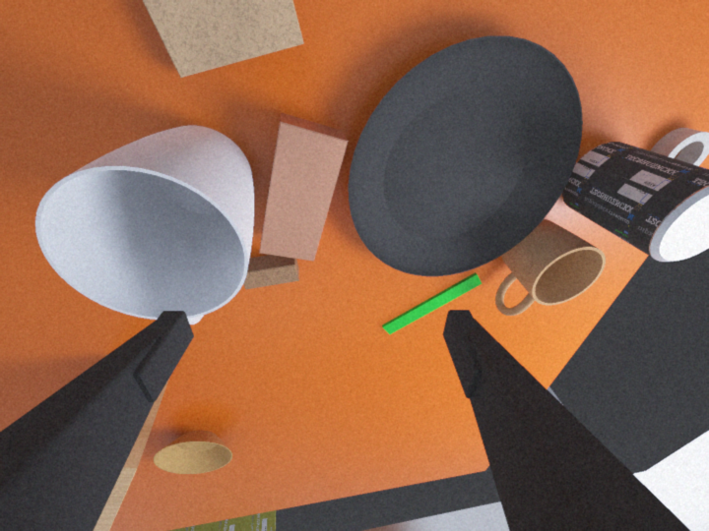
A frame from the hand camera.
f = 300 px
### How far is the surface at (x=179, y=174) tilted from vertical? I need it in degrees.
0

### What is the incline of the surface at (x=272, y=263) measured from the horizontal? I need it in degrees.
89

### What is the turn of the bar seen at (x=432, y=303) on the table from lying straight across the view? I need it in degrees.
33

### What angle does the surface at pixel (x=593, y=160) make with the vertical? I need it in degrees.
0

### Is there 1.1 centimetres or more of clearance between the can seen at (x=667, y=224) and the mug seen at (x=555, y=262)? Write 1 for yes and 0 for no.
1

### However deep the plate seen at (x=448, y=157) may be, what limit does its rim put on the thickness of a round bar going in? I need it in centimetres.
21.4

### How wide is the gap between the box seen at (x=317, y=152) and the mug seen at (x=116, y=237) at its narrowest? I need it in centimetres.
1.0

